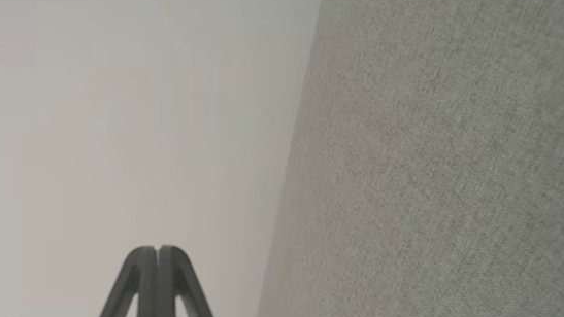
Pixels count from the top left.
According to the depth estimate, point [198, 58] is 21.7 inches from the camera.
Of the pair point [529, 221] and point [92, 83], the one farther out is point [92, 83].
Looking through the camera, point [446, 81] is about 8.9 inches away.
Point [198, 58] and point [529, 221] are 16.6 inches apart.
